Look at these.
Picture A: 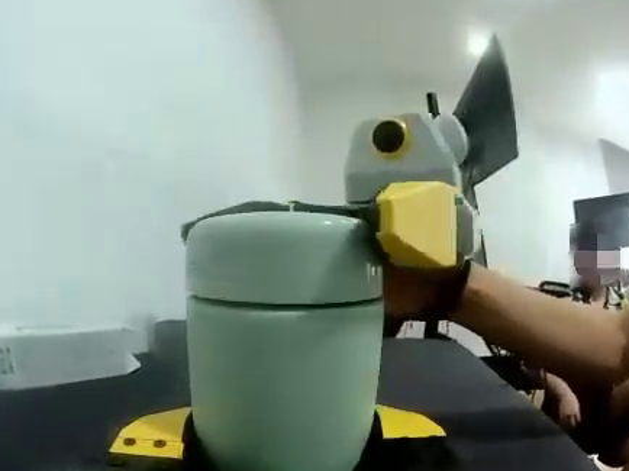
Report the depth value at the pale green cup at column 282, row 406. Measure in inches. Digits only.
2.6

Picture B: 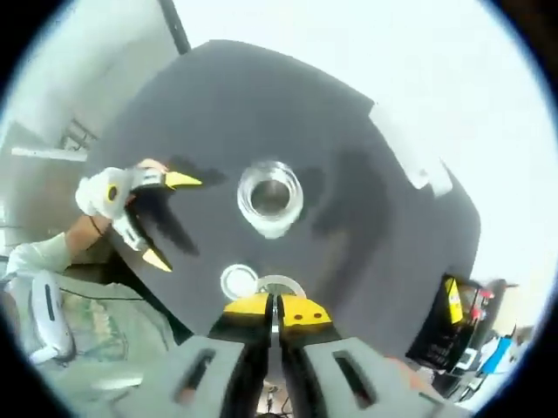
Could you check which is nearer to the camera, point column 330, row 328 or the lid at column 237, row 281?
point column 330, row 328

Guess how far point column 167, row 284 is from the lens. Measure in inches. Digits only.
11.1

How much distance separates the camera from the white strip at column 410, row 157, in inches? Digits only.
11.7

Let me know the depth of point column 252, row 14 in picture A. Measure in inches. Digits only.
49.3

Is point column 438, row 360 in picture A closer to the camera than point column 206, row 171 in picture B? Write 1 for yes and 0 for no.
0

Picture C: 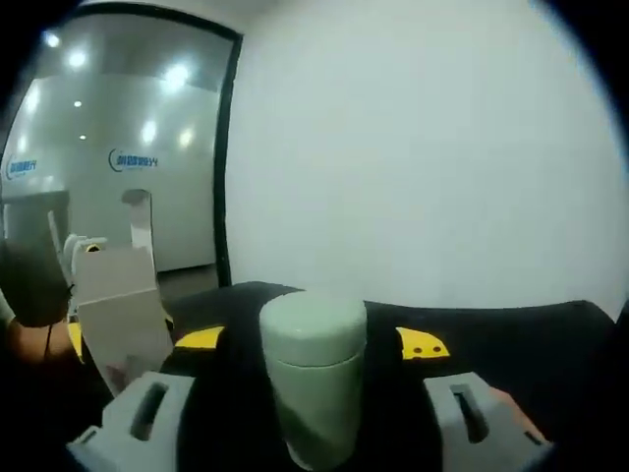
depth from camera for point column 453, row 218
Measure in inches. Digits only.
15.3

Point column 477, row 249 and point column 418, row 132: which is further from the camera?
point column 418, row 132

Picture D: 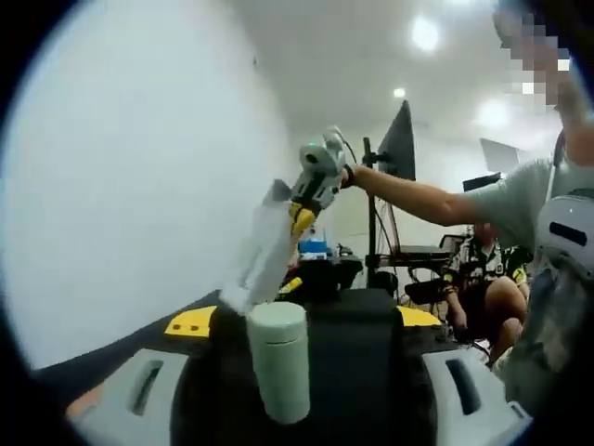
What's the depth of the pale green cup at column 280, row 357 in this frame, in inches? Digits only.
5.8

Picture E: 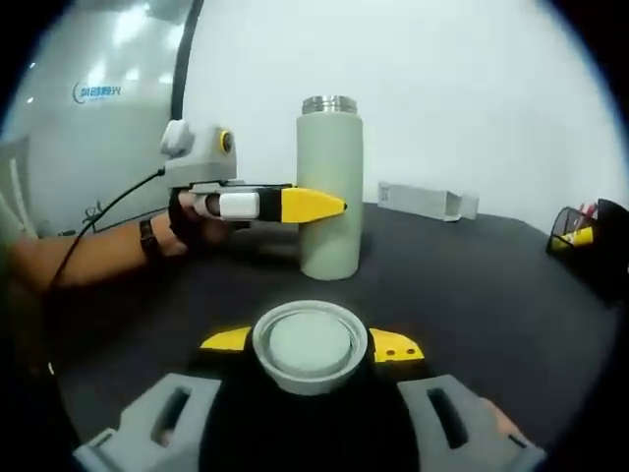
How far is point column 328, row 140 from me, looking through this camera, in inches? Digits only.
5.8

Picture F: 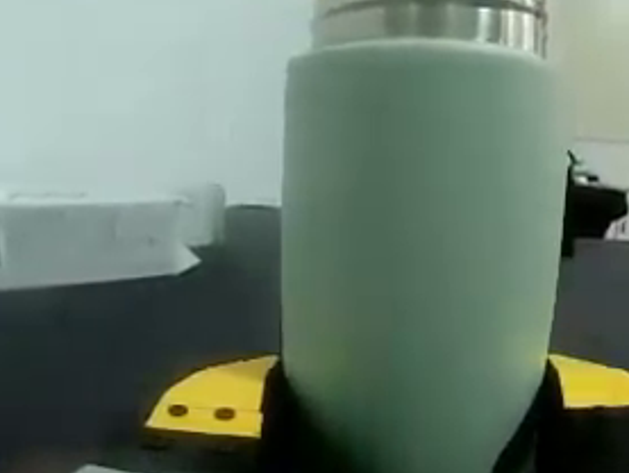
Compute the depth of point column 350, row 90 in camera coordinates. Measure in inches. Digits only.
2.9

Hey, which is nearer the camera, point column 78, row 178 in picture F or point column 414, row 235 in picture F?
point column 414, row 235 in picture F

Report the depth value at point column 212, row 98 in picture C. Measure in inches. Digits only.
32.5

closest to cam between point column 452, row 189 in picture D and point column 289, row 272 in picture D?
point column 289, row 272 in picture D

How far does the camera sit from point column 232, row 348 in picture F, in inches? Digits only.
11.0

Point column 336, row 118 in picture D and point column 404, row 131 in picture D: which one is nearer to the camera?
point column 404, row 131 in picture D

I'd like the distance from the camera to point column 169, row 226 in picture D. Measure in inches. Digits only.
20.1

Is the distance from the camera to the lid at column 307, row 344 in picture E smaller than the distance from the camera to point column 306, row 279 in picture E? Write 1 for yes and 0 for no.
1

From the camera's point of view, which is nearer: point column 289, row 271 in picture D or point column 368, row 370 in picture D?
point column 368, row 370 in picture D

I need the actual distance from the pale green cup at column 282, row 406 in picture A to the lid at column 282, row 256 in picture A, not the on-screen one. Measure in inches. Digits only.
1.4

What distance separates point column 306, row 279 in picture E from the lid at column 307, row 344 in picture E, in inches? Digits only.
4.0

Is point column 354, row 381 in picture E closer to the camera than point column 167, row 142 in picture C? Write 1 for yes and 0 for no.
1

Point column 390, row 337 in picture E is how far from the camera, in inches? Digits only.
3.5

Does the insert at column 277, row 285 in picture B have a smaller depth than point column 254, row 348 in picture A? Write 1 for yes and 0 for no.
0

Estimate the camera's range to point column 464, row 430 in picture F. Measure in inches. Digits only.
3.2

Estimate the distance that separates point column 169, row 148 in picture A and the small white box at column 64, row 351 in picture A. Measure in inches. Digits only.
22.4

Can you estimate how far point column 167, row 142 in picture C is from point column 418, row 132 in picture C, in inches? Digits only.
37.6

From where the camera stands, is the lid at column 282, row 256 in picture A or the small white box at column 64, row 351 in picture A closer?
lid

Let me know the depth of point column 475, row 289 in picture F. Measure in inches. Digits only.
3.0

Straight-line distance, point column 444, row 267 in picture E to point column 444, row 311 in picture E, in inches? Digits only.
3.2

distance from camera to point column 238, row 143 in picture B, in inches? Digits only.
13.5

